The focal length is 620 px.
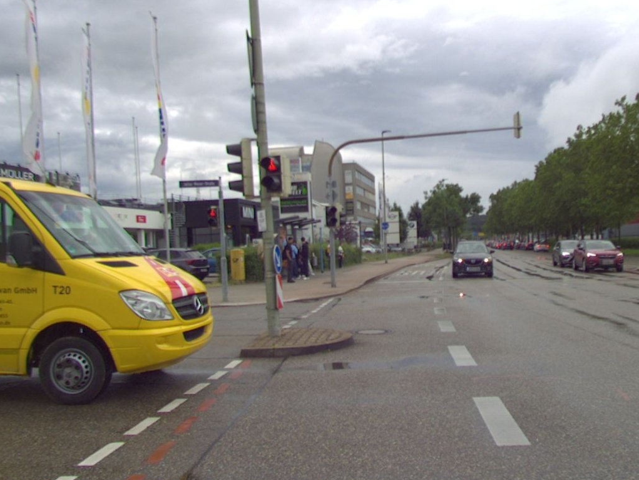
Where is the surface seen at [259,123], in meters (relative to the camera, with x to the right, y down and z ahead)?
(-0.88, -1.70, 9.57)

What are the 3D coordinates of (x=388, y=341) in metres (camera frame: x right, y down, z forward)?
(1.04, 1.44, 9.07)

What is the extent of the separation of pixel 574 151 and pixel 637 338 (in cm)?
6602

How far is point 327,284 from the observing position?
23.9 m

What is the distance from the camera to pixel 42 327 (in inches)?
263

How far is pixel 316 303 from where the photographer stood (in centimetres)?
1701

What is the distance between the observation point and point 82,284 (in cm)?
630

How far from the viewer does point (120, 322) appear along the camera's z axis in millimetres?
6303

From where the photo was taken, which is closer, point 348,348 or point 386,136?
point 348,348

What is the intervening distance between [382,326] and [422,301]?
18.1 feet

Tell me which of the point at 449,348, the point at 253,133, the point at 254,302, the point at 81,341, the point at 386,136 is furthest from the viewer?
the point at 386,136

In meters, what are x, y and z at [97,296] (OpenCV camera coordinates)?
(-2.14, 0.54, 6.33)

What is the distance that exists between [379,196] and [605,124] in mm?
24885

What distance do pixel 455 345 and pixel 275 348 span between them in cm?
246

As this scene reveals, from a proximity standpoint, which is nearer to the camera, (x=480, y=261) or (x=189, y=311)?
(x=189, y=311)

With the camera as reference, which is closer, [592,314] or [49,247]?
[49,247]

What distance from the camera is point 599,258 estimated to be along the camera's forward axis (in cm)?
2879

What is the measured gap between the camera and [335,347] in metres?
8.71

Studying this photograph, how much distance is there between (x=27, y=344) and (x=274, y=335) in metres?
3.70

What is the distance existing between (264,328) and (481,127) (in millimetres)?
14074

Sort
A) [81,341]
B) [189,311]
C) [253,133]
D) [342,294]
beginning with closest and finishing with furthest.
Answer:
[81,341] → [189,311] → [253,133] → [342,294]

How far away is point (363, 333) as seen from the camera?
9.90 meters

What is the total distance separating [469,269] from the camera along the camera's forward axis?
27.6m
